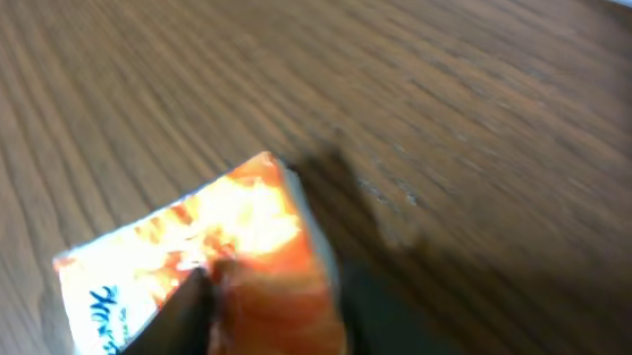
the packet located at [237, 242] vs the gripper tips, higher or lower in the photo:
higher
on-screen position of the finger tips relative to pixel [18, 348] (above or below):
above
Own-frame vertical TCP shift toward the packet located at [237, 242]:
up
